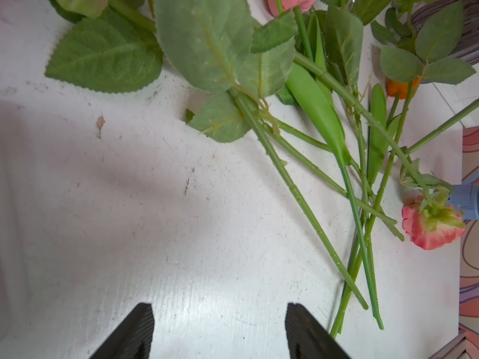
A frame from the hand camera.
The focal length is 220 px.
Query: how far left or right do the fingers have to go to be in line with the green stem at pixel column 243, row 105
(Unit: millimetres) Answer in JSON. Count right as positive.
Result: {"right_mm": 15}
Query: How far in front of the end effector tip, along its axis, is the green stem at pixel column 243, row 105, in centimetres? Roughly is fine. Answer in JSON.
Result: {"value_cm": 7}
